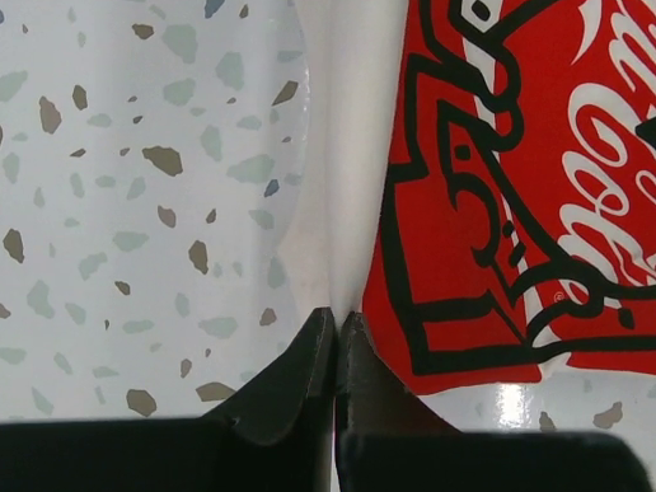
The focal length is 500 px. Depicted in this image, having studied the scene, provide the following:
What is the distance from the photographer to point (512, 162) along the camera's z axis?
24.5cm

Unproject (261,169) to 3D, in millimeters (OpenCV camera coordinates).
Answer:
(-37, -43, 283)

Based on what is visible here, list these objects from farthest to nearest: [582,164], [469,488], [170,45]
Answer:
[170,45], [582,164], [469,488]

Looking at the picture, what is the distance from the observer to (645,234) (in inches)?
9.70

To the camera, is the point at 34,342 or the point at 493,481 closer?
the point at 493,481

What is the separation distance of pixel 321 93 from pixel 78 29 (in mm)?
143

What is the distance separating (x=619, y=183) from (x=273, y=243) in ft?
0.617

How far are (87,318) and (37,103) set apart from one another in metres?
0.126

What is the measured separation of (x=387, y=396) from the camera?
0.084 meters

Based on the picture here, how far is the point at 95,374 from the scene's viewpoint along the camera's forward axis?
0.296 m

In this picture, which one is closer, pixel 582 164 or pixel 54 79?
pixel 582 164

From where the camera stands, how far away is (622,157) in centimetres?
24.5

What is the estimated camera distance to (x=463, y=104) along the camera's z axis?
244 mm

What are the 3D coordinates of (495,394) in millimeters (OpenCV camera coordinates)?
(96, 85, 277)

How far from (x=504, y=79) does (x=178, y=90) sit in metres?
0.179

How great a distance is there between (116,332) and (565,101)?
27.8cm

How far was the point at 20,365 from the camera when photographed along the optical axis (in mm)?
299

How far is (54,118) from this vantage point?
29.2cm

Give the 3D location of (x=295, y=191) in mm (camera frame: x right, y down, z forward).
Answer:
(-18, -31, 282)

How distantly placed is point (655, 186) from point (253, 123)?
0.221m

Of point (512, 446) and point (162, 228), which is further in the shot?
point (162, 228)

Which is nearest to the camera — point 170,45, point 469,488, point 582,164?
point 469,488

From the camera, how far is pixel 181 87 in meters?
0.285
